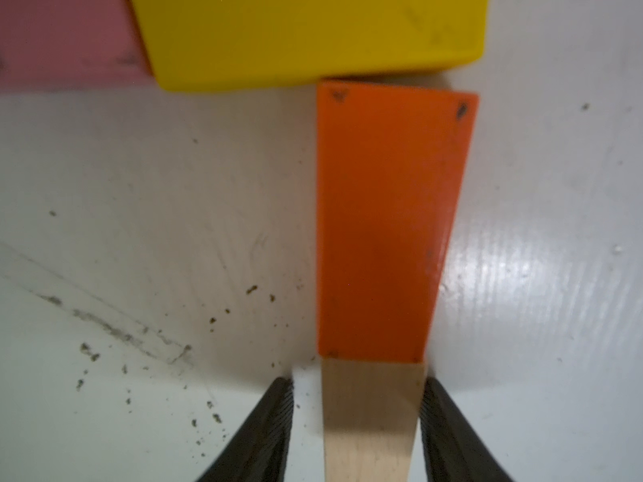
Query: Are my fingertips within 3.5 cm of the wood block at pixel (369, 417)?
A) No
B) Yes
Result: B
